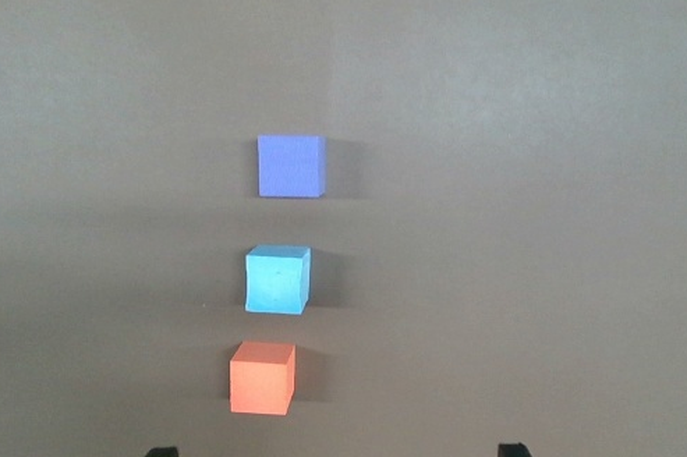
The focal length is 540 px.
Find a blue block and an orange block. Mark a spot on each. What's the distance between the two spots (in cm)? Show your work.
Blue block: pixel (290, 159), depth ≈ 52.6 cm
Orange block: pixel (262, 367), depth ≈ 58.4 cm
Gap in the image plane ≈ 21.8 cm
Depth gap = 58.4 - 52.6 = 5.8 cm
Distance = √(gap in the image plane² + depth gap²) = √(21.8² + 5.8²) = 22.6 cm
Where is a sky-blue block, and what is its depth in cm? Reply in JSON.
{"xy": [278, 269], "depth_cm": 55.6}
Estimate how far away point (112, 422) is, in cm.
67.1
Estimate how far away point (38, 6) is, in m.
0.56
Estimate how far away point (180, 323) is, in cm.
63.7
